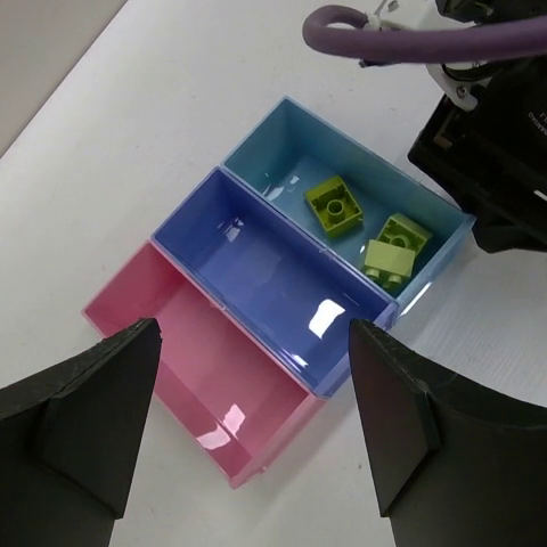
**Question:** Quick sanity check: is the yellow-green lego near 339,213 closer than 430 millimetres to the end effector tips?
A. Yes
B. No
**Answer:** A. Yes

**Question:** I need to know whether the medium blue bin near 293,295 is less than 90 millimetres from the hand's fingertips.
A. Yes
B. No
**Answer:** B. No

